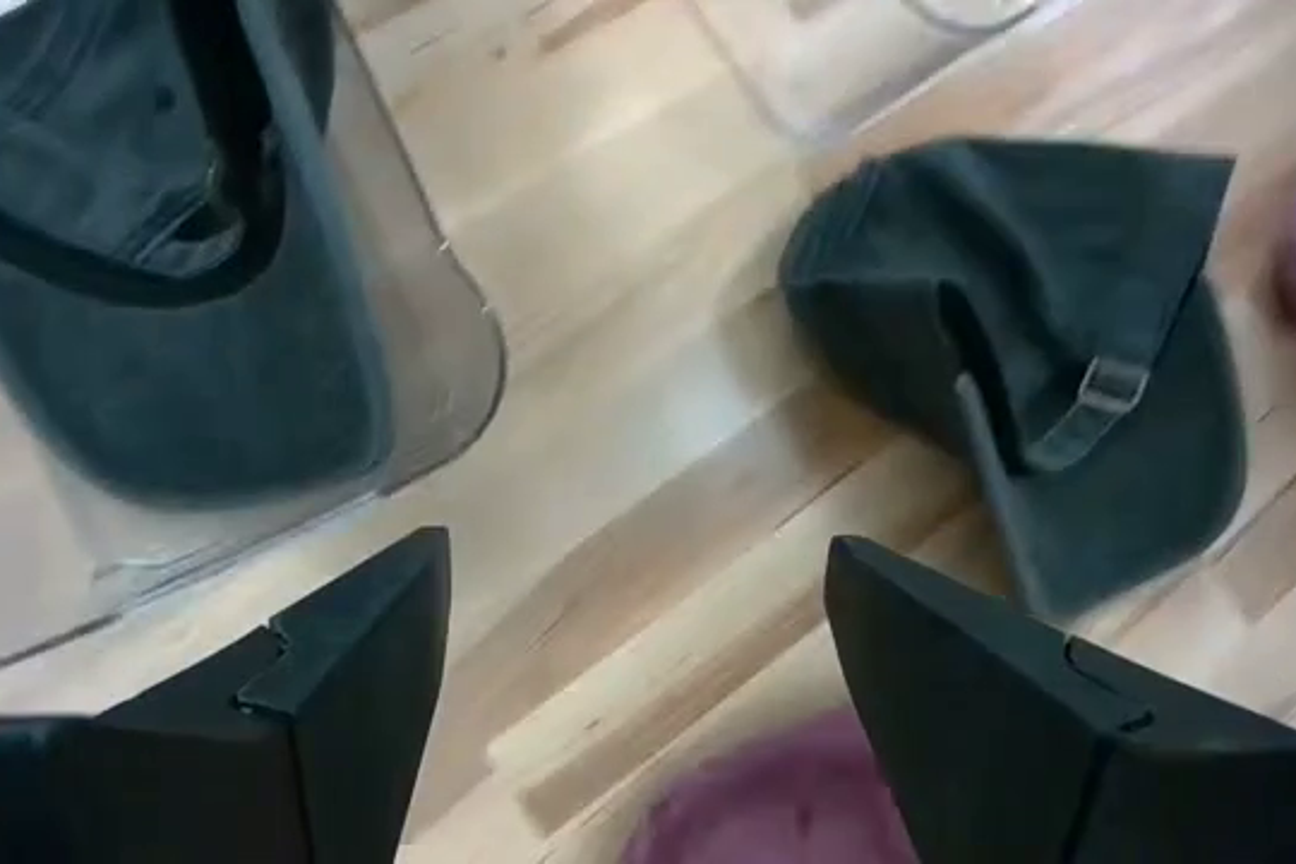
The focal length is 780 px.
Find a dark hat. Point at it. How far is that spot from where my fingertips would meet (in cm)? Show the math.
Where the fingertips would meet: pixel (661, 576), depth ≈ 11.0 cm
Dark hat: pixel (1002, 301), depth ≈ 30.1 cm
Ahead = object depth - fingertip depth = 30.1 - 11.0 = 19.1 cm
Right of the fingertips ≈ 15.1 cm
Down from the fingertips ≈ -7.3 cm
Straight-line distance = sqrt(ahead^2 + right^2 + down^2) = sqrt(19.1^2 + 15.1^2 + (-7.3)^2) = 25.4 cm
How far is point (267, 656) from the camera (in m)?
0.068
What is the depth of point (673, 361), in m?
0.319
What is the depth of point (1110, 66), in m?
0.364
